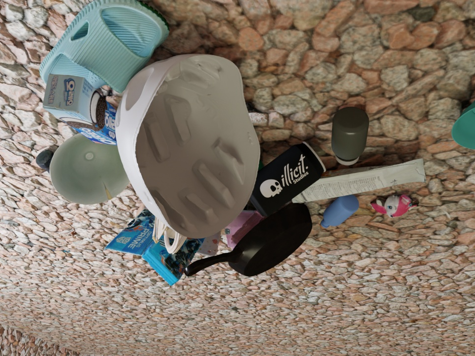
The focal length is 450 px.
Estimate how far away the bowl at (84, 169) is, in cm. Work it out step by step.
Endpoints: (49, 173), (126, 173)
True size ≈ 15.7 cm
Size in pixels = 126 - 49 = 77 px
Depth = focal length * true size / size in pixels = 450 * 15.7 / 77 = 91.8 cm
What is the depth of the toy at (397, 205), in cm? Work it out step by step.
Endpoints: (374, 210), (418, 200)
True size ≈ 9.7 cm
Size in pixels = sqrt((418 - 374)^2 + (210 - 200)^2) = 45 px
Depth = focal length * true size / size in pixels = 450 * 9.7 / 45 = 97.0 cm
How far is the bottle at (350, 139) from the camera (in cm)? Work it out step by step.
Endpoints: (353, 106), (345, 165)
True size ≈ 10.3 cm
Size in pixels = sqrt((353 - 345)^2 + (165 - 106)^2) = 60 px
Depth = focal length * true size / size in pixels = 450 * 10.3 / 60 = 77.2 cm
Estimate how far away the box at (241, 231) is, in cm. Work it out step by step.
Endpoints: (258, 212), (227, 244)
True size ≈ 11.2 cm
Size in pixels = sqrt((258 - 227)^2 + (244 - 212)^2) = 45 px
Depth = focal length * true size / size in pixels = 450 * 11.2 / 45 = 112.0 cm
